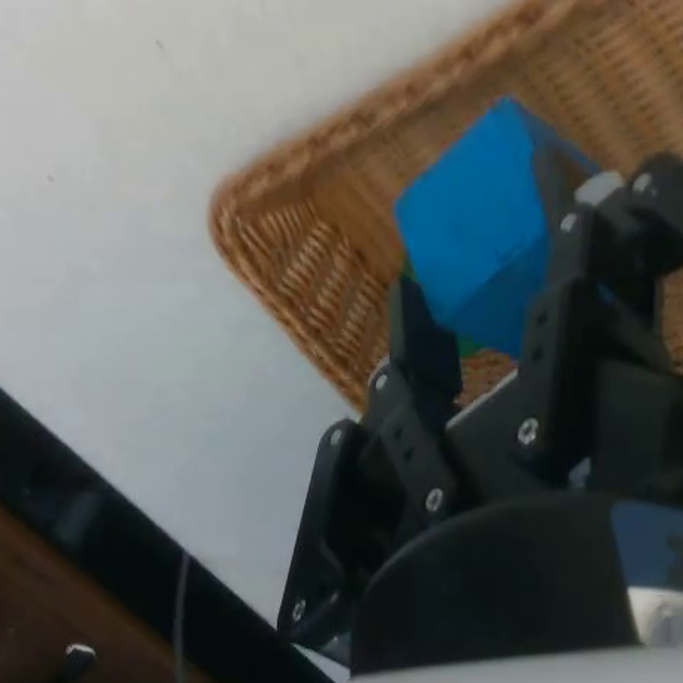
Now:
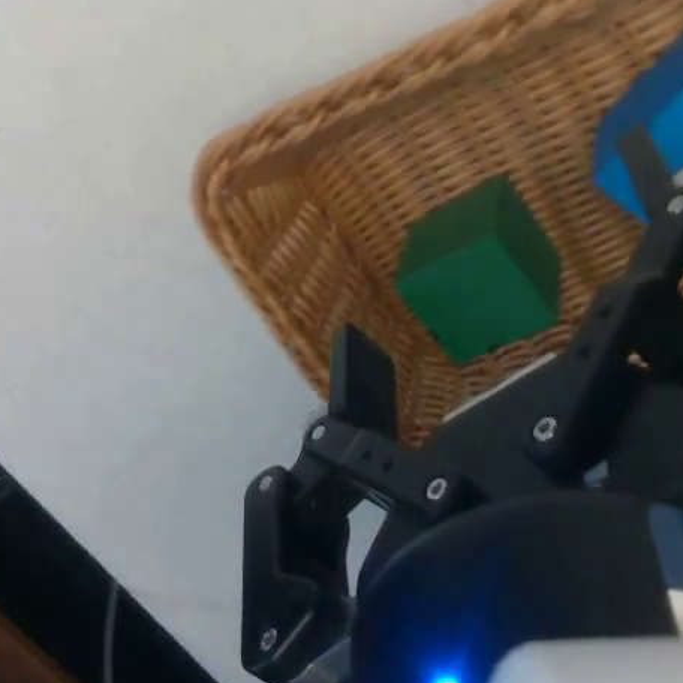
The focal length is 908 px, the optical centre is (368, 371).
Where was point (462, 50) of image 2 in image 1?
[424, 88]
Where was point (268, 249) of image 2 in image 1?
[283, 268]
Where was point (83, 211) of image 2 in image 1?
[132, 242]
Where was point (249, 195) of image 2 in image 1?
[261, 222]
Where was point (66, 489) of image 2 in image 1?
[149, 484]
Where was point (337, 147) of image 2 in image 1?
[340, 171]
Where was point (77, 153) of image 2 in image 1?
[121, 193]
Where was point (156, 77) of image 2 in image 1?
[179, 122]
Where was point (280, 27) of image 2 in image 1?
[279, 70]
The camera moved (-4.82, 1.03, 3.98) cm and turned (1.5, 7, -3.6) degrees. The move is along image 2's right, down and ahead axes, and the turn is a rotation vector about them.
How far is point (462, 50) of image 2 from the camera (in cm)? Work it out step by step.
In image 1: (424, 88)
Lens distortion: small
Without the rotation = (424, 88) rotated by (-1.5, -7, 3.6) degrees = (330, 115)
Parallax in x = 330 - 462 = -132 px
Pixels from centre = 330 - 368 = -38 px
Depth = (focal length * move right - pixels from centre * move ahead) / parallax = (908 * (-4.82) - (-38) * 3.98) / (-132) = (-4376.56 - (-151.24)) / (-132) = -4225.32 / (-132) = 32.0 cm
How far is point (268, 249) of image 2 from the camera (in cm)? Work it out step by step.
In image 1: (283, 268)
Lens distortion: small
Without the rotation = (283, 268) rotated by (-1.5, -7, 3.6) degrees = (176, 282)
Parallax in x = 176 - 268 = -92 px
Pixels from centre = 176 - 368 = -192 px
Depth = (focal length * move right - pixels from centre * move ahead) / parallax = (908 * (-4.82) - (-192) * 3.98) / (-92) = (-4376.56 - (-764.16)) / (-92) = -3612.4 / (-92) = 39.3 cm
